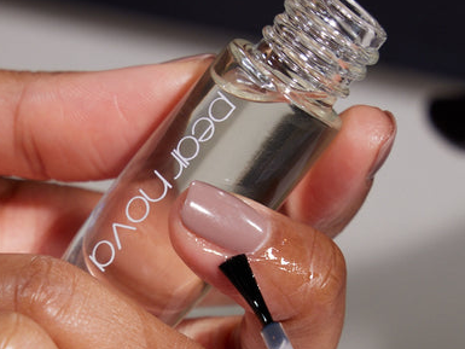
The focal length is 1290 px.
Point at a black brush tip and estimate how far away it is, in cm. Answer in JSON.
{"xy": [246, 285], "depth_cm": 20.2}
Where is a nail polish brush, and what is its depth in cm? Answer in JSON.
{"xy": [275, 341], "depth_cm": 19.7}
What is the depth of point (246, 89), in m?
0.206
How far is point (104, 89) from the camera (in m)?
0.235
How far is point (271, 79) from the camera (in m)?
0.204
